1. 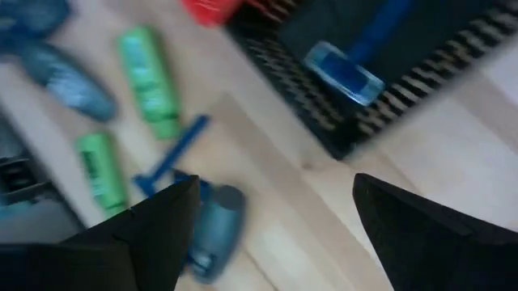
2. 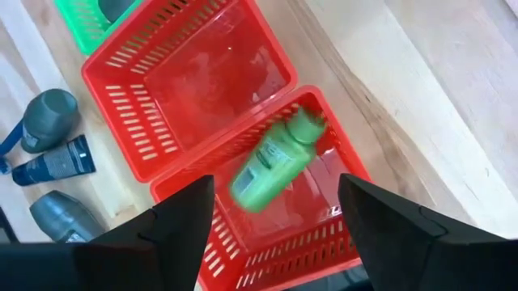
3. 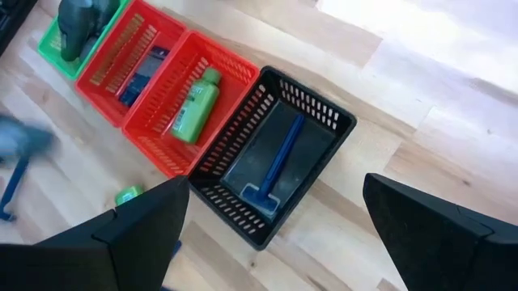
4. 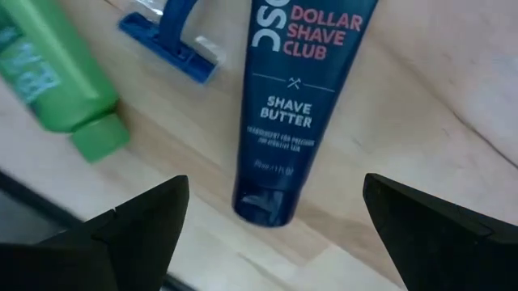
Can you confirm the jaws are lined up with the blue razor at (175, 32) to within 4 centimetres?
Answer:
No.
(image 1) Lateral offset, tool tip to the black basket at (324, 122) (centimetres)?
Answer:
Estimate: 2.9 centimetres to the right.
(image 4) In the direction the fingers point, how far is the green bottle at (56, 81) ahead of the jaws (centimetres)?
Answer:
Something like 0.8 centimetres.
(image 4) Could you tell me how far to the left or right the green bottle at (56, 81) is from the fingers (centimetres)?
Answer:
8.9 centimetres to the left, approximately.
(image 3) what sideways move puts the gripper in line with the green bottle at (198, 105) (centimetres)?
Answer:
Approximately 8.4 centimetres to the left.
